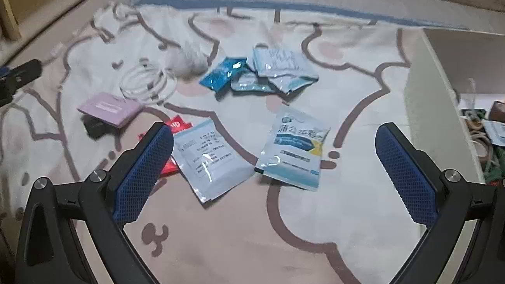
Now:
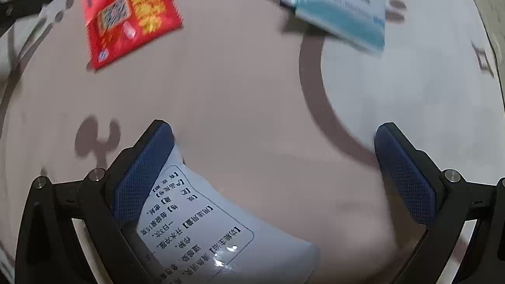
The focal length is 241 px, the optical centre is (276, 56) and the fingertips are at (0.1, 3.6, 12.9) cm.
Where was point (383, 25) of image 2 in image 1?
[318, 173]
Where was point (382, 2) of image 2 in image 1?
[318, 158]
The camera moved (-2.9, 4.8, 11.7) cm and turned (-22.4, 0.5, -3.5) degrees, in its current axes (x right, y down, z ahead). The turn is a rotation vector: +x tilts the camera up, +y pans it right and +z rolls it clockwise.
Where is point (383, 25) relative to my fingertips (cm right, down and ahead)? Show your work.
In image 1: (318, 173)
Lens distortion: large, but it mostly cancels out here
Without the rotation = (318, 173) rotated by (22.4, -0.5, 3.5) degrees = (308, 73)
Shift in x = 308 - 383 = -75 px
Pixels from centre = 308 - 276 = 32 px
Depth = (focal length * move right - pixels from centre * move ahead) / shift = (241 * (-2.9) - 32 * 11.7) / (-75) = (-698.9 - 374.4) / (-75) = -1073.3 / (-75) = 14.3 cm
Right of the camera ~ 6.9 cm
Down from the camera ~ -2.0 cm
Offset = (right, down, depth) - fingertips = (6.9, -2.0, 14.3) - (0.1, 3.6, 12.9) = (6.8, -5.6, 1.4) cm
Between the fingers? no
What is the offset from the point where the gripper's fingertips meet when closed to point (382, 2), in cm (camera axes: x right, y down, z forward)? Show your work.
In image 1: (318, 158)
Lens distortion: large, but it mostly cancels out here
Without the rotation = (318, 158) rotated by (22.4, -0.5, 3.5) degrees = (309, 60)
Shift in x = 309 - 382 = -73 px
Pixels from centre = 309 - 276 = 33 px
Depth = (focal length * move right - pixels from centre * move ahead) / shift = (241 * (-2.9) - 33 * 11.7) / (-73) = (-698.9 - 386.1) / (-73) = -1085 / (-73) = 14.9 cm
Right of the camera ~ 7.1 cm
Down from the camera ~ -3.7 cm
Offset = (right, down, depth) - fingertips = (7.1, -3.7, 14.9) - (0.1, 3.6, 12.9) = (7.0, -7.3, 2.0) cm
Between the fingers? no
